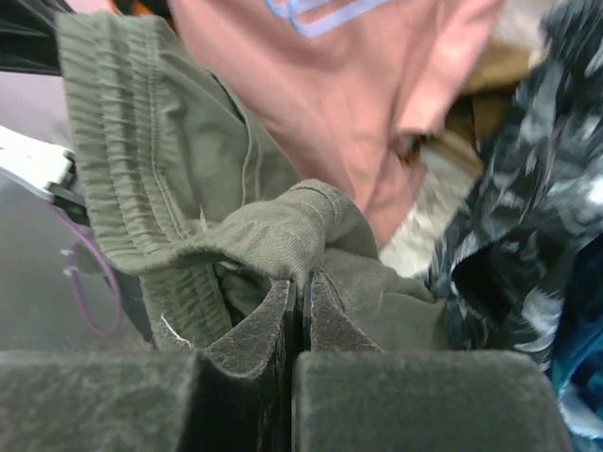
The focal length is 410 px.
Depth comparison of the spot at pixel column 569, row 131 and the spot at pixel column 124, row 46: the farther is the spot at pixel column 124, row 46.
As far as I can tell, the spot at pixel column 98, row 26 is 23.6 centimetres from the camera.
The distance from the camera to the spot at pixel column 311, row 64 is 46.9 centimetres.
In camera coordinates, the spot at pixel column 252, row 62 has a depth of 41.1 centimetres.
Between the spot at pixel column 310, row 48 and the spot at pixel column 517, row 191, the nearer to the camera turns out to be the spot at pixel column 517, row 191.
The estimated distance from the spot at pixel column 98, row 26 to the spot at pixel column 310, row 48 is 26.1 centimetres.
The spot at pixel column 569, row 131 and the spot at pixel column 252, row 62 sit about 31.4 centimetres from each other.
The estimated distance from the spot at pixel column 517, row 191 to the spot at pixel column 124, row 46 is 24.5 centimetres.
